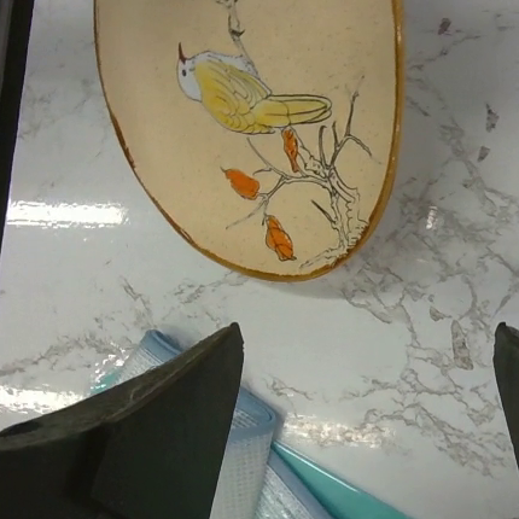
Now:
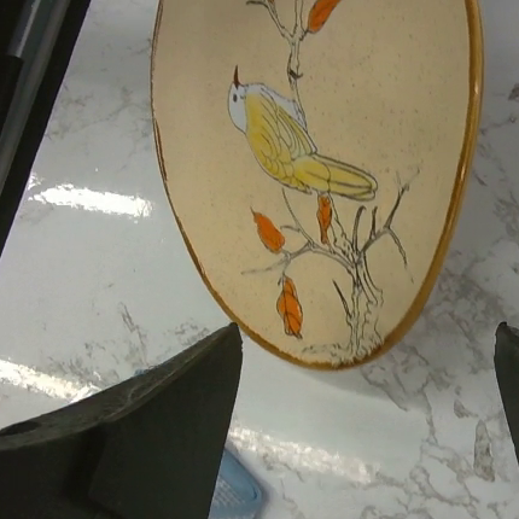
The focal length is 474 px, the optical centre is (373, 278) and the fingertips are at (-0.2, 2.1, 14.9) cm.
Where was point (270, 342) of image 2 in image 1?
[269, 272]
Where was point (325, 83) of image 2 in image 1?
[266, 31]
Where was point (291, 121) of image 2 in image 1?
[243, 74]
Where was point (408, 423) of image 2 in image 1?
[392, 332]
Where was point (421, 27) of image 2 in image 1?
out of view
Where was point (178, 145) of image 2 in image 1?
[138, 131]
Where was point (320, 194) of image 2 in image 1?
[283, 130]
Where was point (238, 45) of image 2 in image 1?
[177, 24]
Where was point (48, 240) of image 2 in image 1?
[42, 235]
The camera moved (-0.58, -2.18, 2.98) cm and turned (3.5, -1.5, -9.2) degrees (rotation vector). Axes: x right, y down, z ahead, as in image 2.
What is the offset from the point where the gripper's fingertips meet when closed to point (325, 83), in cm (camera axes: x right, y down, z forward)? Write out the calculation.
Same point in image 1: (266, 31)
Lens distortion: too large to triangulate
Depth ≈ 17.7 cm
Right of the camera = (x - centre x) × depth / focal length = (325 - 373) × 17.7 / 474 = -1.8 cm
Down from the camera = (y - centre y) × depth / focal length = (83 - 278) × 17.7 / 474 = -7.3 cm
From the fingertips = (right, down, depth) - fingertips = (-1.8, -7.3, 17.7) - (-0.2, 2.1, 14.9) = (-1.6, -9.4, 2.8) cm
Would the fingertips close on that exact spot? no
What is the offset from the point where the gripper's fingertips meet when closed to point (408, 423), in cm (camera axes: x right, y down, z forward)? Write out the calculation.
Same point in image 1: (392, 332)
Lens distortion: small
Corrected for the turn = (392, 332) rotated by (-3.5, 1.5, 9.2) degrees = (393, 365)
Shift in y = 365 - 423 = -58 px
Pixels from centre = 365 - 278 = 87 px
Depth = (focal length × move down - pixels from centre × move ahead) / shift = (474 × (-2.18) - 87 × 2.98) / (-58) = (-1033.32 - 259.26) / (-58) = -1292.58 / (-58) = 22.3 cm
Right of the camera = (x - centre x) × depth / focal length = (408 - 373) × 22.3 / 474 = 1.6 cm
Down from the camera = (y - centre y) × depth / focal length = (423 - 278) × 22.3 / 474 = 6.8 cm
From the fingertips = (right, down, depth) - fingertips = (1.6, 6.8, 22.3) - (-0.2, 2.1, 14.9) = (1.8, 4.7, 7.4) cm
Would the fingertips close on that exact spot? no
